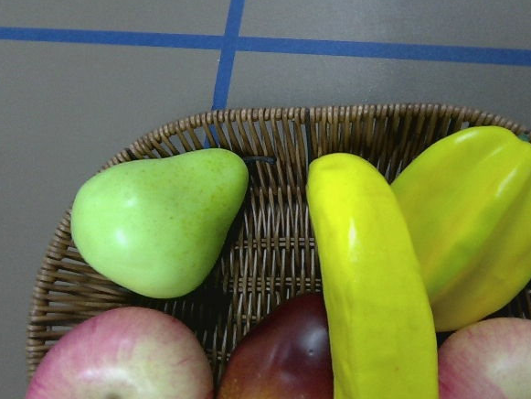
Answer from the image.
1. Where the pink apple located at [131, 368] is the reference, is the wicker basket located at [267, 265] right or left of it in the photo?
Right.
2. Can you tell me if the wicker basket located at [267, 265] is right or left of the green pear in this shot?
Right.
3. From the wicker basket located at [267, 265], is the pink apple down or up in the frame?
Down.
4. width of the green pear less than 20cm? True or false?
True.
